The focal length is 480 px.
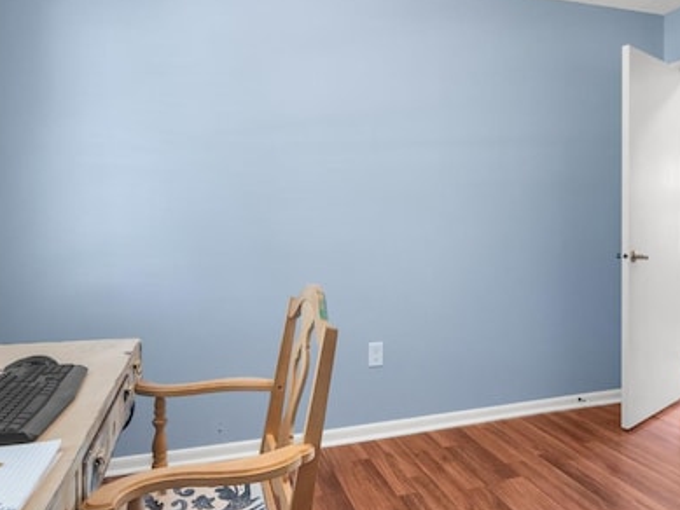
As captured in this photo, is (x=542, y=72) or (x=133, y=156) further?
(x=542, y=72)

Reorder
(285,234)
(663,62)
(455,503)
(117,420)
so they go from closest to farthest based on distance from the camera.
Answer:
(117,420) < (455,503) < (285,234) < (663,62)

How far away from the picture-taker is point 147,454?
2.39 metres

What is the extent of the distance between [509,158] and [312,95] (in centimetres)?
125

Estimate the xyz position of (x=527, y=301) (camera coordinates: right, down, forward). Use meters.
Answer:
(1.14, 0.27, 2.93)

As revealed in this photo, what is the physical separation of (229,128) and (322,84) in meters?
0.53

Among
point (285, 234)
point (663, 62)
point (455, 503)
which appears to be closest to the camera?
point (455, 503)

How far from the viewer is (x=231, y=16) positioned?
7.62 feet

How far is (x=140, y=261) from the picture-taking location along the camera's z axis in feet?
7.58

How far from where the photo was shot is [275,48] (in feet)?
7.81

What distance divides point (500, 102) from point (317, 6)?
1.20 meters

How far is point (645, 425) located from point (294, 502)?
257cm

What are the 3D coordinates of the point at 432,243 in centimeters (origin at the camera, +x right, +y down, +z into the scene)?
(53, -7, 273)

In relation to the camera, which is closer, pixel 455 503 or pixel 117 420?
pixel 117 420

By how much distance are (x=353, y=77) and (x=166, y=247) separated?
129 centimetres

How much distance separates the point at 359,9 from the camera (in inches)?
98.3

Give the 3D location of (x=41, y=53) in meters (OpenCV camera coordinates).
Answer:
(-1.33, -0.91, 2.13)

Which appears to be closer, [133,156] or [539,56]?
[133,156]

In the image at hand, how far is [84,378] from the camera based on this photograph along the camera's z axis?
1.30 m

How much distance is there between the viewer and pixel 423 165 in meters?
2.67

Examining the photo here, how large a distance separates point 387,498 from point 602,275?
1989mm

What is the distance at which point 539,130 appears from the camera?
2872 millimetres

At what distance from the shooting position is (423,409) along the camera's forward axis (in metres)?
2.77
